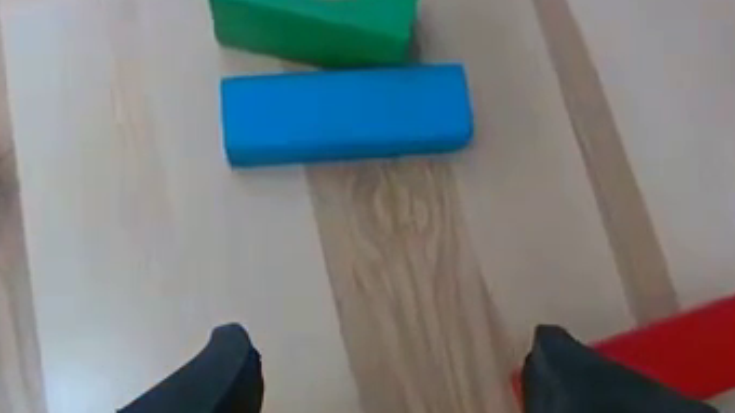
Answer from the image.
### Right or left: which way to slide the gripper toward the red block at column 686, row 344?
right

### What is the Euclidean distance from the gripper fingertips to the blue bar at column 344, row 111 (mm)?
about 116 mm

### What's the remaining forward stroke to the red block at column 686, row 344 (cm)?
about 8 cm

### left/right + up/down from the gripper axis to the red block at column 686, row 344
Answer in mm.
right: 94 mm, down: 41 mm

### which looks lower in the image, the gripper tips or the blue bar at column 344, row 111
the gripper tips

